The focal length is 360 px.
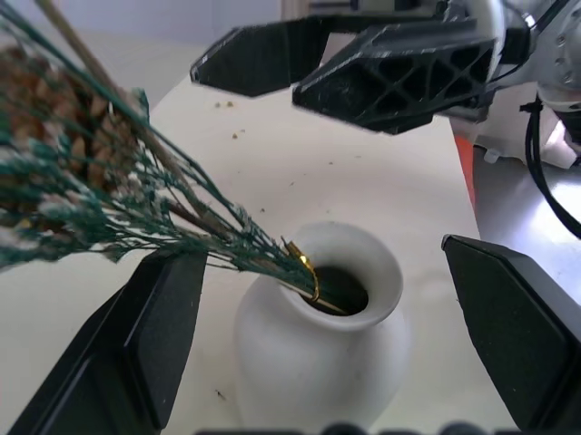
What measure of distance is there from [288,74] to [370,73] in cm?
7.6

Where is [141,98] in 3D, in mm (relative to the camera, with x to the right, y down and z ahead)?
(-34, -28, 80)

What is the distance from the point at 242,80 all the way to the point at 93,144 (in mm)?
84

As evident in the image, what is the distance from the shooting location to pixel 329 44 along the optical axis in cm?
17.4

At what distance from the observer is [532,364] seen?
67 mm

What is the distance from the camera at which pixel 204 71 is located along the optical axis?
133mm

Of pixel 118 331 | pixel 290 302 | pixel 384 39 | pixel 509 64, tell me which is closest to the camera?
pixel 118 331

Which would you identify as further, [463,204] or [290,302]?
[463,204]

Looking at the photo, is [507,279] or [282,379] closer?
[507,279]

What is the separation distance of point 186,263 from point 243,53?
9.6 cm

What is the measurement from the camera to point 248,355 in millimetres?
129

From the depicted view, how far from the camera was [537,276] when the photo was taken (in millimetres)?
72

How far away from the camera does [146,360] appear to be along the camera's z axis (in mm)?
62

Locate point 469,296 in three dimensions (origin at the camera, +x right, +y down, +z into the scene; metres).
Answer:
(0.045, 0.020, 0.090)

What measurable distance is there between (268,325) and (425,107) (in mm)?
88

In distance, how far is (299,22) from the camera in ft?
0.502

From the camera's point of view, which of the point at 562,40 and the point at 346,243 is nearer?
the point at 346,243

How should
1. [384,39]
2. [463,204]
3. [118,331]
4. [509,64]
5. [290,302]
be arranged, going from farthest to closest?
[463,204]
[509,64]
[290,302]
[384,39]
[118,331]

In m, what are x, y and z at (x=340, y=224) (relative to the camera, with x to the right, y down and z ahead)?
(0.018, 0.002, 0.135)

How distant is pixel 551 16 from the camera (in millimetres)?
187

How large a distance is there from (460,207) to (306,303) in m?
0.314

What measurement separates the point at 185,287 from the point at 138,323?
0.065 ft

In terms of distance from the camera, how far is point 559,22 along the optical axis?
7.37 inches
